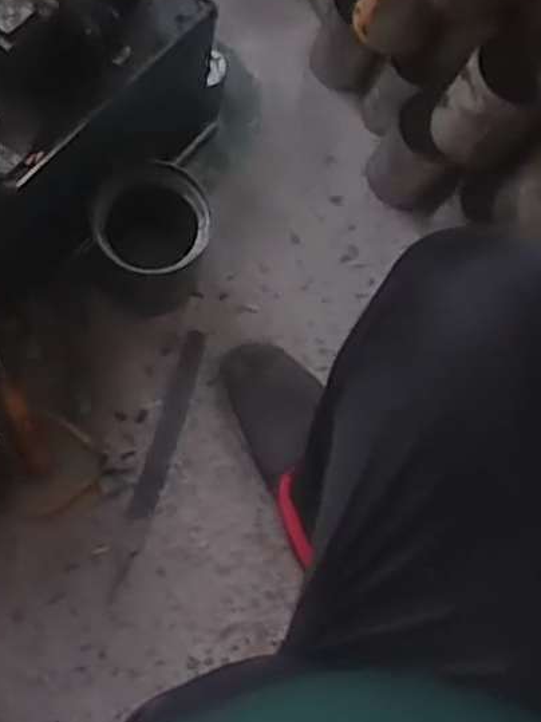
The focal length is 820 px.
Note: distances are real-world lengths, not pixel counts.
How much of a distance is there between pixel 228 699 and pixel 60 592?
1.305 feet

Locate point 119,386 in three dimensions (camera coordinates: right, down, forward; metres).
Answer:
(-0.172, 0.026, 0.917)

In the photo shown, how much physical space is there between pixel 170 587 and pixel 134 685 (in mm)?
98

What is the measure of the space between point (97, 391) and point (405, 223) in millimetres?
427

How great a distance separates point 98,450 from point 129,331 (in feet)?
0.45

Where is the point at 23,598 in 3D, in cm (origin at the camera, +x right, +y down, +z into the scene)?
(-25.9, 24.0, 85.9)

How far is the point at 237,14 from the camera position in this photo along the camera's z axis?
3.311 ft

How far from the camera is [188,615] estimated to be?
892mm

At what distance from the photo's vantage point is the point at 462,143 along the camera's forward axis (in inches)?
34.00

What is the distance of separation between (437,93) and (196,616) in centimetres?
60.9

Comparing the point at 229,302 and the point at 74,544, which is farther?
the point at 229,302

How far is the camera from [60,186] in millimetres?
871

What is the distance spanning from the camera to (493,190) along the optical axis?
0.87 meters

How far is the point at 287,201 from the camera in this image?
1001 millimetres

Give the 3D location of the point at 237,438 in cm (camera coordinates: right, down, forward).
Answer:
(-4.1, 8.1, 93.1)

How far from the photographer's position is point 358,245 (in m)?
0.99

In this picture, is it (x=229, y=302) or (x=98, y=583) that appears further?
(x=229, y=302)

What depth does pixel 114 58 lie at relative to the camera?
649 mm

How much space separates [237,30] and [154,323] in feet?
1.32

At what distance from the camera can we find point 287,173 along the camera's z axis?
1.01 metres
